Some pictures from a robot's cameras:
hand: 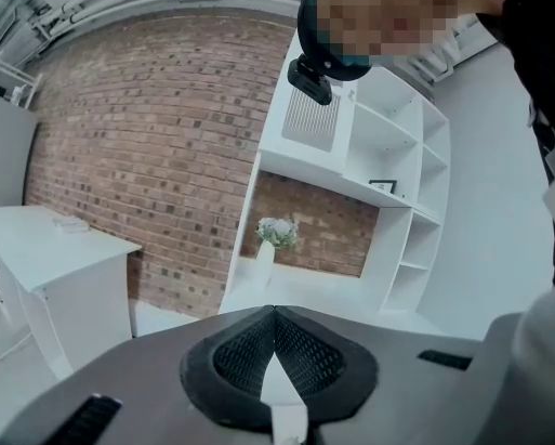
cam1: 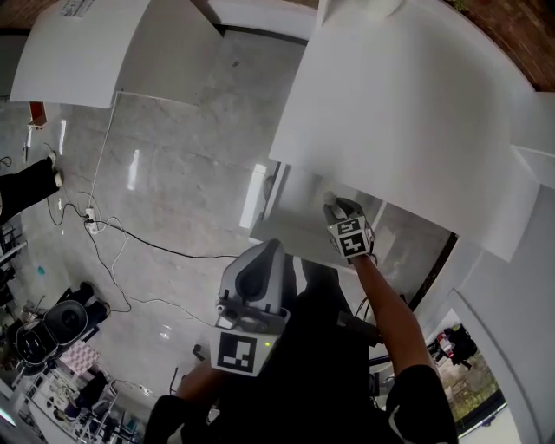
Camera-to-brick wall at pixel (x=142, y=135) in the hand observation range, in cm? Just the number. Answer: 67.2
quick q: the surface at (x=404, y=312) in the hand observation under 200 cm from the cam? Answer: Yes
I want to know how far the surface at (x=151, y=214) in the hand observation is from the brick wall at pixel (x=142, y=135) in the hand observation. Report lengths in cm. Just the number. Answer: 45.5
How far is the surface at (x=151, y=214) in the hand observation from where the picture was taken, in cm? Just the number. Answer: 72.7
